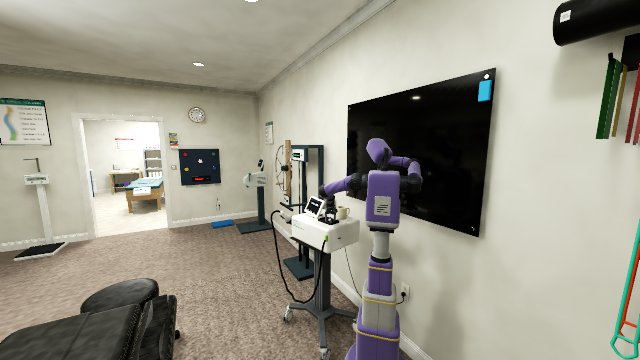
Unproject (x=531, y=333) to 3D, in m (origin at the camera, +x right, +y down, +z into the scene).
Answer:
(1.025, 0.744, 1.138)

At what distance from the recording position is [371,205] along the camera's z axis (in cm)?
135.5

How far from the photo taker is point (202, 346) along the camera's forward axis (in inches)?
74.79

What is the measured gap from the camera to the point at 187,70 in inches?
141.88

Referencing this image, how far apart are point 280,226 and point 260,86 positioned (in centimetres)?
272.4

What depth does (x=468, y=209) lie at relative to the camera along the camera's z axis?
52.37 inches

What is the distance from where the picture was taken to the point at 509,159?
45.99 inches

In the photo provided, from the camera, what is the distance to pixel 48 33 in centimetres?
242.1

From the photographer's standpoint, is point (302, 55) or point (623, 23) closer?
point (623, 23)

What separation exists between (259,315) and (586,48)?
2772mm

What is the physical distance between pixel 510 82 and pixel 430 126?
0.44 metres

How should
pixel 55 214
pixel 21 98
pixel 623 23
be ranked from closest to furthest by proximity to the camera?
pixel 623 23
pixel 21 98
pixel 55 214

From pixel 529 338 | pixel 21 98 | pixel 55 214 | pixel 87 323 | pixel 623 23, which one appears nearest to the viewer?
pixel 623 23

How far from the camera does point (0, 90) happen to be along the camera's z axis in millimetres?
3384

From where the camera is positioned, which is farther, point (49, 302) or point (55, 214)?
point (55, 214)

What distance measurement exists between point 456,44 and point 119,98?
197.93 inches

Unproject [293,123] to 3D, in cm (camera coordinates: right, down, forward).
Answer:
(-39.7, -84.7, 352.2)

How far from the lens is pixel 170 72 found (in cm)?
370.3

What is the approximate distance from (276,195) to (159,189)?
11.421 ft

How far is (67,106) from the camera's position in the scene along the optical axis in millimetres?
3731

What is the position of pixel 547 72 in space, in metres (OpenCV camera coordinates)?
(0.992, -0.469, 1.025)

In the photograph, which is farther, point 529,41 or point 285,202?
point 285,202

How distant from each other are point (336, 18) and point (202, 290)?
10.228 ft
